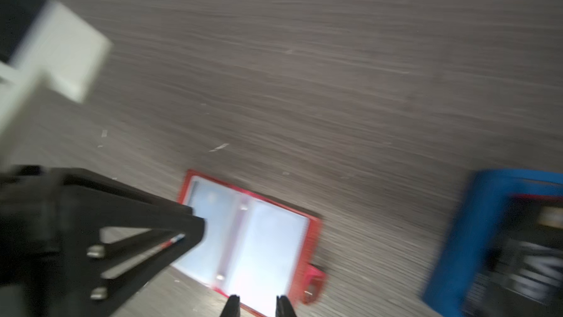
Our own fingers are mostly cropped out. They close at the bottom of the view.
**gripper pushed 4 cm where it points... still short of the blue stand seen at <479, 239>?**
Yes.

